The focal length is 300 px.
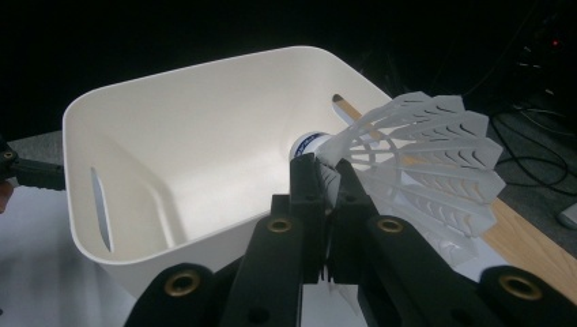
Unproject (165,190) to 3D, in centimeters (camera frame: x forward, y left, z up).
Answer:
(35.8, 14.8, -3.3)

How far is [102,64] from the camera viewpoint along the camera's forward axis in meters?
1.097

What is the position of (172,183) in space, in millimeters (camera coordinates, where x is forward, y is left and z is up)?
(361, 142, -25)

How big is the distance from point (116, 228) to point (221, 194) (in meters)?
0.140

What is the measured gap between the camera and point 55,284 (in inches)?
11.33

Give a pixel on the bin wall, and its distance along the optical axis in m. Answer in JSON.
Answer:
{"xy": [189, 128], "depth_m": 0.331}

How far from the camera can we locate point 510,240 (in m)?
0.368

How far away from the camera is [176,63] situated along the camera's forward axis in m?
1.215

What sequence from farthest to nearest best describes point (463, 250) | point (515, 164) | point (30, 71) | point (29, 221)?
point (515, 164), point (30, 71), point (29, 221), point (463, 250)

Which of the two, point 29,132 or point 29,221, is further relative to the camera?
point 29,132

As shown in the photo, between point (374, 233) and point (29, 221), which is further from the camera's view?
point (29, 221)

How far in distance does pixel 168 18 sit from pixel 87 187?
3.493ft

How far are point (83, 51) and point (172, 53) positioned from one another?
0.298 m

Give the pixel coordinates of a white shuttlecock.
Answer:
(415, 160)

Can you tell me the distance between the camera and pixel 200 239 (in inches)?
6.56

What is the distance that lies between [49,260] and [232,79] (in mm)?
266

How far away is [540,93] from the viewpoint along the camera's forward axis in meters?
1.719

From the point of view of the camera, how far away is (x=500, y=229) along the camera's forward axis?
0.378 meters

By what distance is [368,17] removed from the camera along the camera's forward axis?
1.397m
